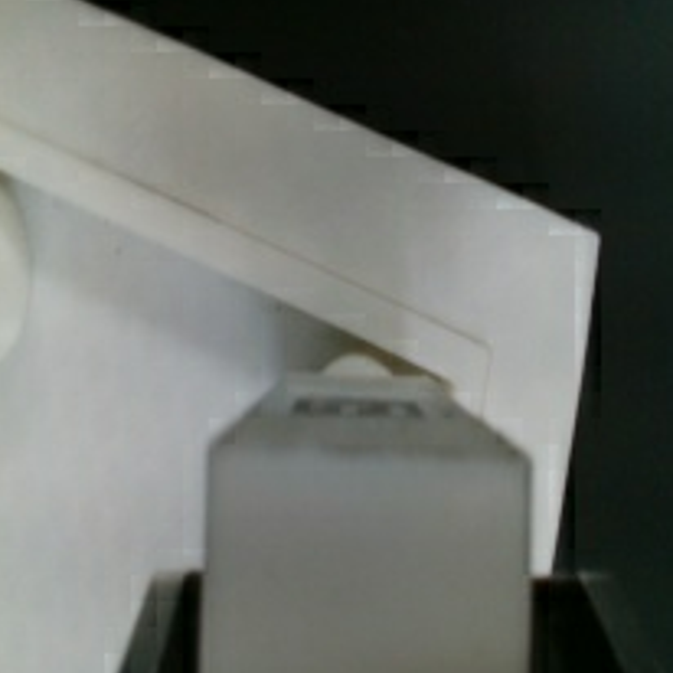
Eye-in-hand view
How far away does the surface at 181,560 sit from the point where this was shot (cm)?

14.8 cm.

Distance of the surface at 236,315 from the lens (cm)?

14.0 cm.

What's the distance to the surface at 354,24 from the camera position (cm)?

13.7 cm.

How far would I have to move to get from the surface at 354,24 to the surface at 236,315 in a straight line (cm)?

5.4 cm.

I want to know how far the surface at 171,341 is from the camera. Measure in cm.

14.1 cm.

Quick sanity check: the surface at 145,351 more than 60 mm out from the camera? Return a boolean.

True

